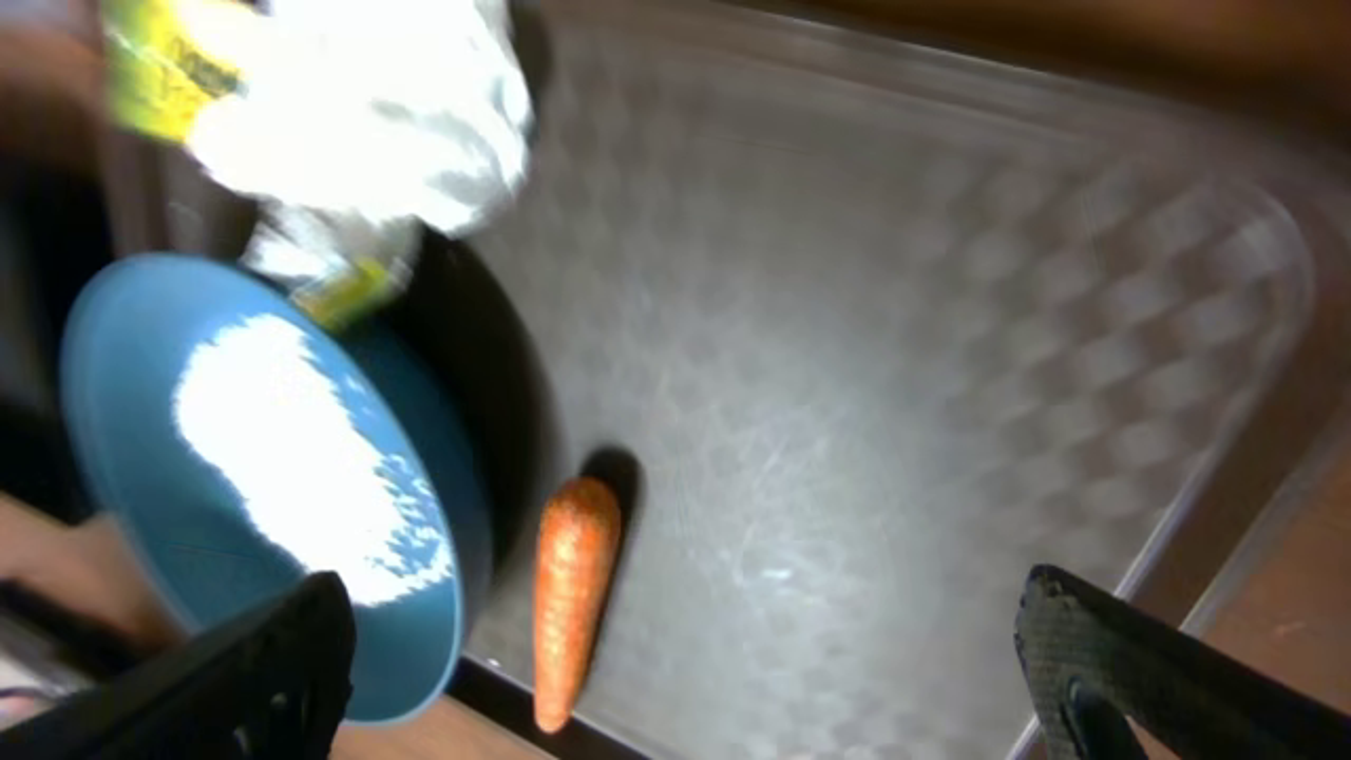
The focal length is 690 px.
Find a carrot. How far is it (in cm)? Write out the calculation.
Location: (579, 526)
Endpoints: (534, 600), (601, 609)
Apparent size = sqrt((601 - 534)^2 + (609 - 600)^2) = 68 px
True size: about 2.5 cm
Depth = focal length * true size / apparent size = 690 * 2.5 / 68 = 25.4 cm
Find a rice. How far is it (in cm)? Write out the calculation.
Location: (260, 412)
Endpoints: (209, 342), (410, 592)
Apparent size = sqrt((410 - 209)^2 + (592 - 342)^2) = 321 px
True size: about 14.4 cm
Depth = focal length * true size / apparent size = 690 * 14.4 / 321 = 31.0 cm
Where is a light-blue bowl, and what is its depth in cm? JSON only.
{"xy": [157, 307], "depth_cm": 27.0}
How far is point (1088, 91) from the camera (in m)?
0.159
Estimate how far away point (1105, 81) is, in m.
0.158
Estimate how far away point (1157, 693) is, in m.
0.071
